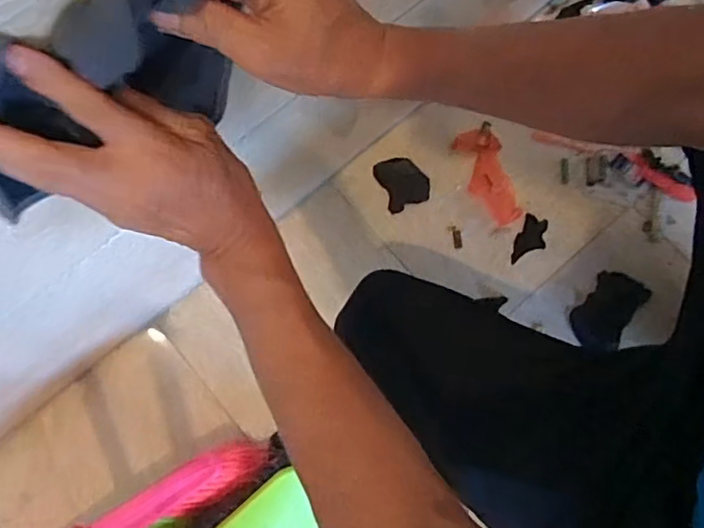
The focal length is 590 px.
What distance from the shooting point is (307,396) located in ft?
1.11

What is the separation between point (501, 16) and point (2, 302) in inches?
29.26

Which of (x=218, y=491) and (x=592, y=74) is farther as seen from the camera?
(x=218, y=491)

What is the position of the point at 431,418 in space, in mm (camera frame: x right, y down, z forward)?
(63, 122, 469)

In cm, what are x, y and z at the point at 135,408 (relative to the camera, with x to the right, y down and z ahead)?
(-28.3, 18.9, 77.6)

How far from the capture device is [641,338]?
74.6 cm

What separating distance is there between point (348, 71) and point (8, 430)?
2.254 ft

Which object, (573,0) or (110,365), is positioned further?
(573,0)

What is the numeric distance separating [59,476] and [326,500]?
0.58 metres

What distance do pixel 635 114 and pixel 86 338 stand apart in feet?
1.99

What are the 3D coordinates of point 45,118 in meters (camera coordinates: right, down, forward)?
(-0.172, -0.082, 0.333)

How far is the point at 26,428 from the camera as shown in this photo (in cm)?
76.2

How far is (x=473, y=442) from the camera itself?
0.46 m

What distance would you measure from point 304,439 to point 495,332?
0.832 ft

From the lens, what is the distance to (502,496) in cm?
46.7

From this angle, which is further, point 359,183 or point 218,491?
point 359,183

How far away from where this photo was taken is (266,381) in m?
0.35

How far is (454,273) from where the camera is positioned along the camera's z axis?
0.79 meters

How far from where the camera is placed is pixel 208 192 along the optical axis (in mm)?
339

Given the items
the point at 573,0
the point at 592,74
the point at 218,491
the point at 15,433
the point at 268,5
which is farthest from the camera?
the point at 573,0

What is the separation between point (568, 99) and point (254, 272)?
0.21m

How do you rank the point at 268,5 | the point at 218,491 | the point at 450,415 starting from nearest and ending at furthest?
the point at 268,5, the point at 450,415, the point at 218,491

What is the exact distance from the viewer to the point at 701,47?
0.30 metres
